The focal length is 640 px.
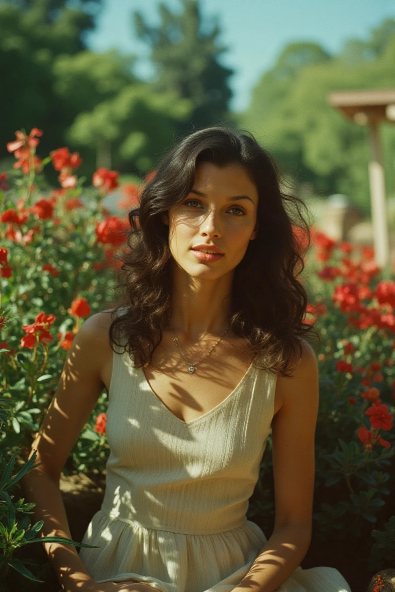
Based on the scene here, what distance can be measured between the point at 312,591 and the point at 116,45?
170 feet

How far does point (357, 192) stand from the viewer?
4259 centimetres

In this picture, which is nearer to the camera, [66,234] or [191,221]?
[191,221]

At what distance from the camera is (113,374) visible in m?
1.72

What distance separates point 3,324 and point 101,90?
43.3 metres

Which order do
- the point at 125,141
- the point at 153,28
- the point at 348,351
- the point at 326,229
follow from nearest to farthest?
1. the point at 348,351
2. the point at 326,229
3. the point at 125,141
4. the point at 153,28

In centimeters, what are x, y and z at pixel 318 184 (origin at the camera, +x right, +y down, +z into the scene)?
(860, -797, 4559)

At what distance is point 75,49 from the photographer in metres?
44.7

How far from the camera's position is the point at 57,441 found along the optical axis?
5.61ft

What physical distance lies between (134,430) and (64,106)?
3796 cm

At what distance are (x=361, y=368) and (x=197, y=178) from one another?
1437 millimetres

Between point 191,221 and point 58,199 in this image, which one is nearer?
point 191,221

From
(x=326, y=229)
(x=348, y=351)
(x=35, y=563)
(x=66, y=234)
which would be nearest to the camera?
(x=35, y=563)

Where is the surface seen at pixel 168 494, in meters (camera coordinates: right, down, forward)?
(-0.07, 0.50, 1.62)

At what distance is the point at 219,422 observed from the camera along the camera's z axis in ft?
5.37

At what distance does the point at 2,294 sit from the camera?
2408mm

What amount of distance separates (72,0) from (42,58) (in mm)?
11988

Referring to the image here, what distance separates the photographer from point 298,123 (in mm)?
51812

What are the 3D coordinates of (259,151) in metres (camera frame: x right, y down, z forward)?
(0.17, -0.40, 1.76)

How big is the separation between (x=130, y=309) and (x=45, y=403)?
0.49 m

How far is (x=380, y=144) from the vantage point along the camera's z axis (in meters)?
8.83

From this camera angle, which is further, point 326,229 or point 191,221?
point 326,229

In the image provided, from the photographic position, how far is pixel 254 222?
68.6 inches
